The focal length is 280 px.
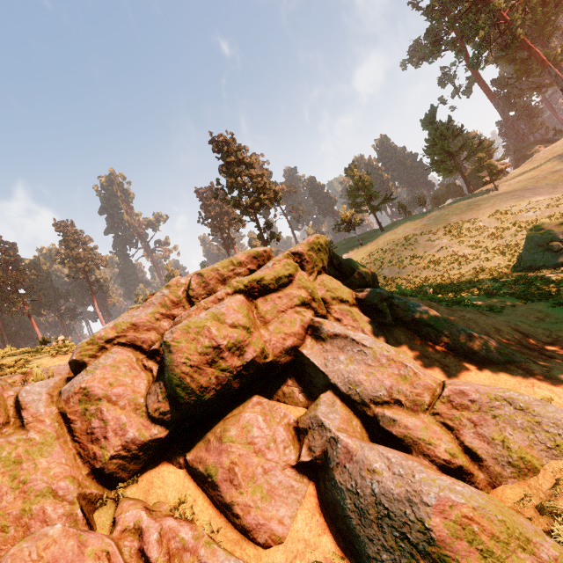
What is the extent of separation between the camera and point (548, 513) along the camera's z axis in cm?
357

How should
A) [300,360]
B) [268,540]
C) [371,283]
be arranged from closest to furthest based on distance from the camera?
[268,540] → [300,360] → [371,283]

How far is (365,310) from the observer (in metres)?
8.38

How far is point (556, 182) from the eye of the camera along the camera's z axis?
1302 inches

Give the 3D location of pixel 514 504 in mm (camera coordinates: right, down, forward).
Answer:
(3092, 2963, 3740)

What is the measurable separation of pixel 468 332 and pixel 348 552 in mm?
5930

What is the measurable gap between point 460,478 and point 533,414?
1512mm

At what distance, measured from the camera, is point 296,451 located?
5348mm

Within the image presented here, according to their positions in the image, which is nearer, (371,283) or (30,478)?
(30,478)

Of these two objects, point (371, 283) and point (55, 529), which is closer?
point (55, 529)

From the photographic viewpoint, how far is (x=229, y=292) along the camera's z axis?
21.3 ft

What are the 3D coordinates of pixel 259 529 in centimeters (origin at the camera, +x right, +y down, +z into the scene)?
(-35, 383, 436)

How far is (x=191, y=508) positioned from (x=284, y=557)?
1674mm

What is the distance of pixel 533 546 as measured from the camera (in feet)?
10.3

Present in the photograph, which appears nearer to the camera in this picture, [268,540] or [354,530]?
[354,530]

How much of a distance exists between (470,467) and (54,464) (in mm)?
6576

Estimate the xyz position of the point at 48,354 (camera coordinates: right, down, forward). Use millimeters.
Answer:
(-6845, 2135, 8281)

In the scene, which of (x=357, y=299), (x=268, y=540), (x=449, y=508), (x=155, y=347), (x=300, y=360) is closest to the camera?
(x=449, y=508)

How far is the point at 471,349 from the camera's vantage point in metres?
7.25

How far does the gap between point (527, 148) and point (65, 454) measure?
253 feet

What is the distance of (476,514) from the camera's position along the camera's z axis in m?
3.34

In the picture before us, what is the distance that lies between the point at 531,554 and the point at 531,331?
28.7 ft

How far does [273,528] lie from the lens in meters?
4.36
